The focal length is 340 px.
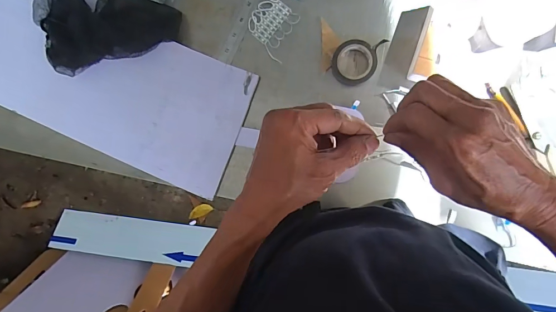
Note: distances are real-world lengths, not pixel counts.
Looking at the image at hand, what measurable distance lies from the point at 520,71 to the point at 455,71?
0.083m

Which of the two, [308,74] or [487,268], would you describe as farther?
[308,74]

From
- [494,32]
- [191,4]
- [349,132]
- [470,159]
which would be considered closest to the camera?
[470,159]

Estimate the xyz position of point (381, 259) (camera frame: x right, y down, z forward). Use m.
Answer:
(0.091, 0.090, 0.296)

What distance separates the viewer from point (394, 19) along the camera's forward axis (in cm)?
46.6

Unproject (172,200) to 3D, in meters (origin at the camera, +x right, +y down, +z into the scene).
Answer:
(-0.416, 0.175, 1.343)

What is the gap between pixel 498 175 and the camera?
0.800 ft

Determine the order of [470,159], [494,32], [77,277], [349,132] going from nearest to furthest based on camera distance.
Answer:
1. [470,159]
2. [349,132]
3. [494,32]
4. [77,277]

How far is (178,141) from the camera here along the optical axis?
518mm

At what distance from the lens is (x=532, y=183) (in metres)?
0.247

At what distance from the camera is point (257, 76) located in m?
0.492

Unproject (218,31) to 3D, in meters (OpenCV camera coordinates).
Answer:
(-0.089, -0.188, 0.502)

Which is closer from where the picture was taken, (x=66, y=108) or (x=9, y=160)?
(x=66, y=108)

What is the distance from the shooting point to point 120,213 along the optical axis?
1.401 metres

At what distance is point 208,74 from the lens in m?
0.498

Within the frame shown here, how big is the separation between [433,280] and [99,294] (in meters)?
1.303

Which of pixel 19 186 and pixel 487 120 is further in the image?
pixel 19 186

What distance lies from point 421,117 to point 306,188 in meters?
0.107

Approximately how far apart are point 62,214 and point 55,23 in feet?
3.730

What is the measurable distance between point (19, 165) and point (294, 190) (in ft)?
5.213

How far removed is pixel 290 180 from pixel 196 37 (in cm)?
34.0

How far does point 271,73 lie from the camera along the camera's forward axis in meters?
0.495

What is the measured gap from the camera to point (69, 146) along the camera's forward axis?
571 millimetres
